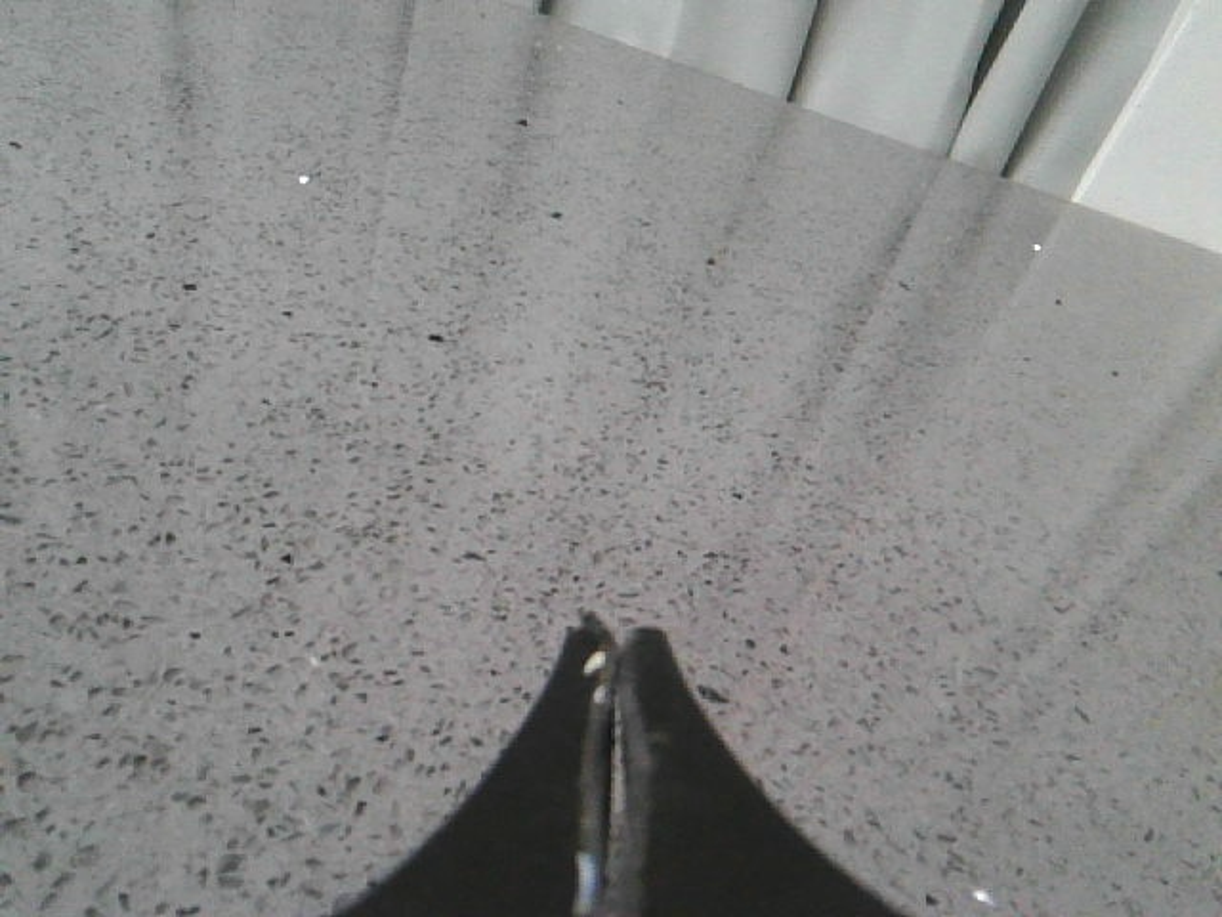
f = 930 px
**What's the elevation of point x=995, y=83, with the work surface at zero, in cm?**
4.7 centimetres.

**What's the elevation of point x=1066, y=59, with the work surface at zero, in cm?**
7.1 centimetres.

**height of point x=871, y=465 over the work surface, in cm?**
0.0 centimetres.

